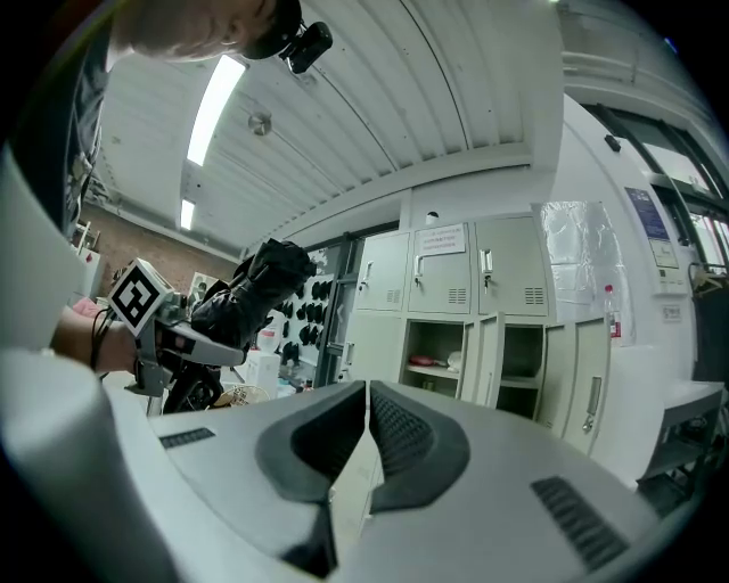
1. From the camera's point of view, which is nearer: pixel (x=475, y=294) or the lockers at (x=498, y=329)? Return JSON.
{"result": "lockers at (x=498, y=329)"}
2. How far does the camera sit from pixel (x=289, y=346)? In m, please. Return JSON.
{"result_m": 2.535}
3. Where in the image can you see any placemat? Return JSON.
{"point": null}
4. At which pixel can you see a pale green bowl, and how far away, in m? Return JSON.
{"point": null, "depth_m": null}
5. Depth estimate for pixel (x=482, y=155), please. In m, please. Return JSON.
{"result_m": 1.065}
